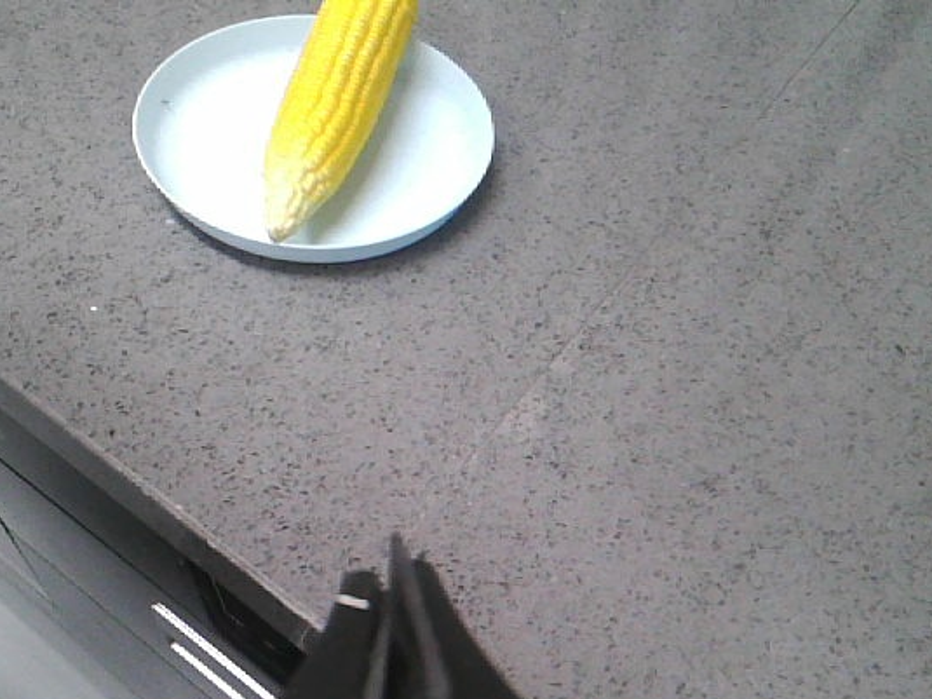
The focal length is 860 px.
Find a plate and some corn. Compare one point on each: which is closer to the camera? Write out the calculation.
Plate: at (202, 117), depth ≈ 46.6 cm
Corn: at (338, 88), depth ≈ 41.2 cm
Comparison: 41.2 < 46.6
Closer: corn
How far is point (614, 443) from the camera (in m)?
0.366
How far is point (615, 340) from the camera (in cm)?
39.9
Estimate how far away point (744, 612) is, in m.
0.326
